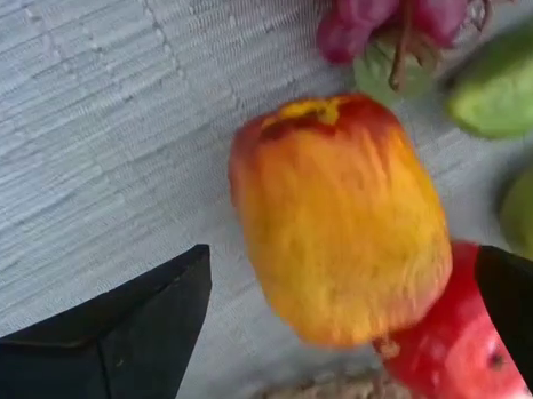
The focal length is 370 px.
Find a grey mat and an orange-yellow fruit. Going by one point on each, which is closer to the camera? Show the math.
Grey mat: pixel (65, 124), depth ≈ 12.8 cm
Orange-yellow fruit: pixel (337, 216), depth ≈ 10.5 cm
Compare the depths: 10.5 < 12.8
Closer to the camera: orange-yellow fruit
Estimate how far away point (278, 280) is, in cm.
11.3
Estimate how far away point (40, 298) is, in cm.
14.9
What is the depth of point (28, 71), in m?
0.118
